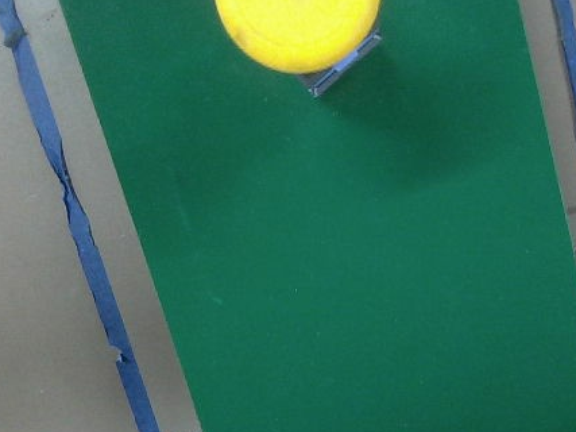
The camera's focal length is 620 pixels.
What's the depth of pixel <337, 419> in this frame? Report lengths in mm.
roughly 228 millimeters
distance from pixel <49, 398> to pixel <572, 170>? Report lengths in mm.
roughly 273 millimeters
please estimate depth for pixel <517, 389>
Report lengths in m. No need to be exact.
roughly 0.22 meters
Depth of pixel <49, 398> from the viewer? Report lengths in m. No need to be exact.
roughly 0.31 meters
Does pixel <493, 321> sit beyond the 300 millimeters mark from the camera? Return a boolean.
false
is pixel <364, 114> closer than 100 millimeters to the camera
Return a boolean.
false
